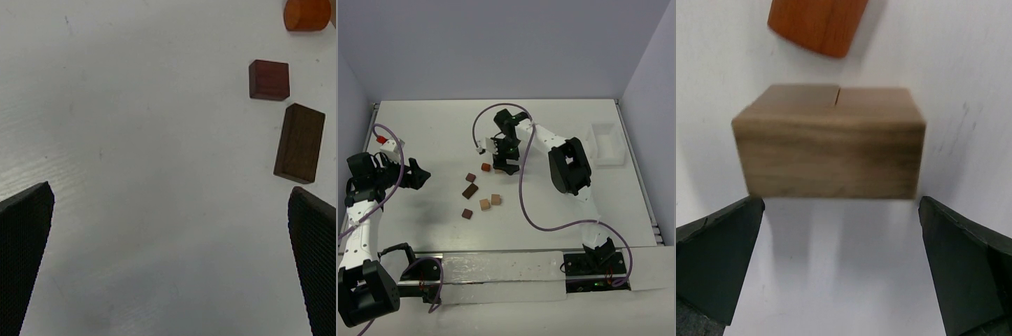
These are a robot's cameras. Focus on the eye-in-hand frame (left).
The approach-axis offset between the TCP and the long dark brown block at <299, 142> is 12.6 centimeters.
From the end effector fingertips to the small dark red-brown cube at <269, 79> it is 20.7 centimeters.
Centering the tool tip on the long dark brown block at <299, 142> calls for a sideways translation of 9.6 centimeters to the right.
